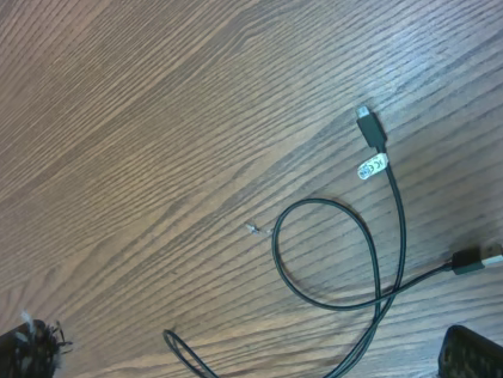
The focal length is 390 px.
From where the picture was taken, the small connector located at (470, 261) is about 248 millimeters away.
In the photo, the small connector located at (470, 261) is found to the right of the gripper.
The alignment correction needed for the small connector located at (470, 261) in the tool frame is 139 millimeters to the right and 67 millimeters down.
